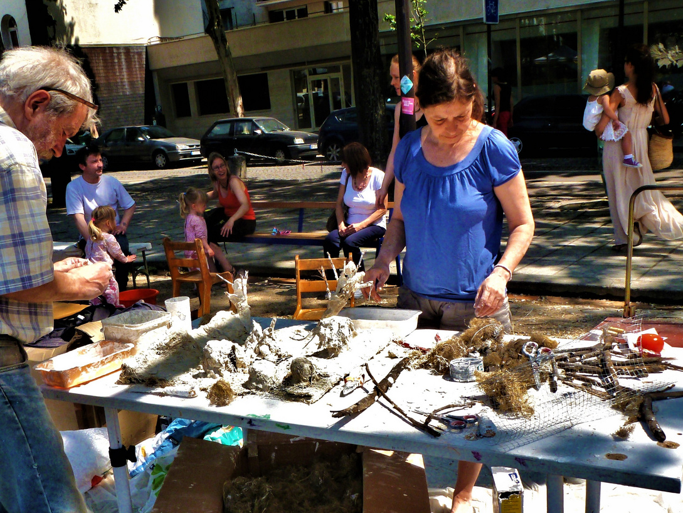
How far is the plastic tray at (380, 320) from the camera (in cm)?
269.5
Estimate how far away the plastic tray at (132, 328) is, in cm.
279.3
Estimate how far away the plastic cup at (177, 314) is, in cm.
289.3
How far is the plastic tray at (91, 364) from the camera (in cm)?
255.5
